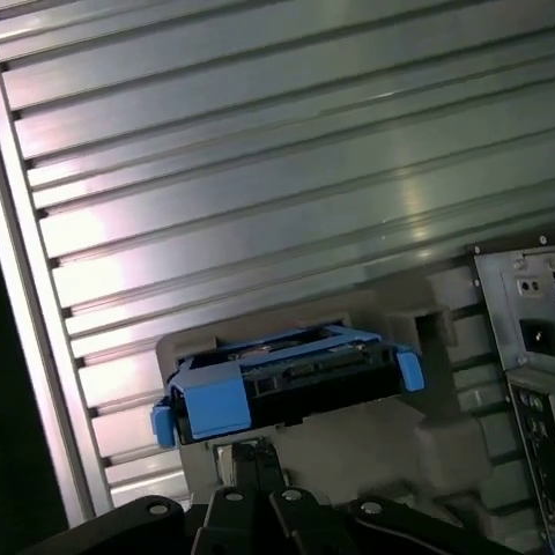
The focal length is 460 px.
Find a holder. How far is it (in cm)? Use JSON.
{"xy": [378, 452], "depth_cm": 34.9}
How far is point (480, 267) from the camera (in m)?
0.350
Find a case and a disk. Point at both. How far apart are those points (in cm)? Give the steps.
Case: at (552, 348), depth: about 30.9 cm
Disk: at (286, 375), depth: about 20.0 cm
Offset across the image: about 19.6 cm
Depth offset = 30.9 - 20.0 = 10.9 cm
Total distance = sqrt(offset across the image^2 + depth offset^2) = sqrt(19.6^2 + 10.9^2) = 22.4 cm
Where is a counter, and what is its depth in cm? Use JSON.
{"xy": [263, 174], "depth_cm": 35.7}
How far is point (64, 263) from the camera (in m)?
0.357
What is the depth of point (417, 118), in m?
0.360
